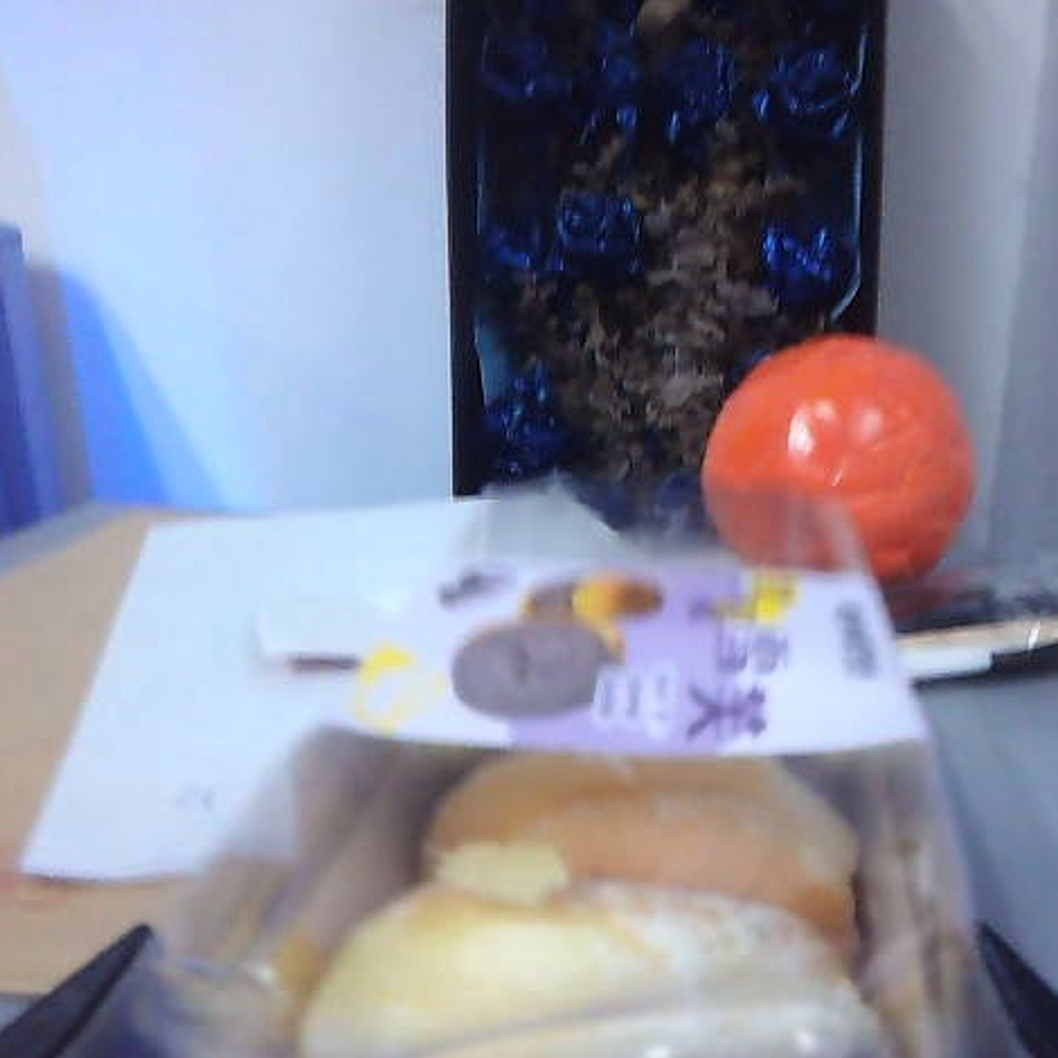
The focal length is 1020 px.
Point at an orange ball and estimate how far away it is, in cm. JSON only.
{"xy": [847, 422], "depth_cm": 27.1}
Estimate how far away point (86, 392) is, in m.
0.677
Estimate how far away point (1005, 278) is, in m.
0.629
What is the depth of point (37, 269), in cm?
65.1
